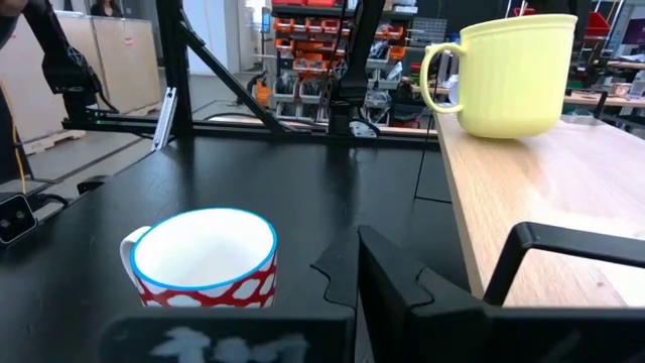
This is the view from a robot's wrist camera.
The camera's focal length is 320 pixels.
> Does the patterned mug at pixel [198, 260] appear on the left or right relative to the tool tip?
My answer: left.
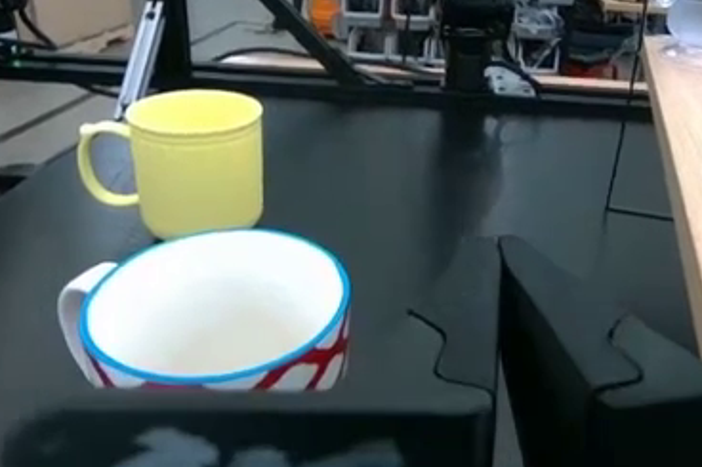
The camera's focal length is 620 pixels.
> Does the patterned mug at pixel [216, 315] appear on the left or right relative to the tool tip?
My answer: left.
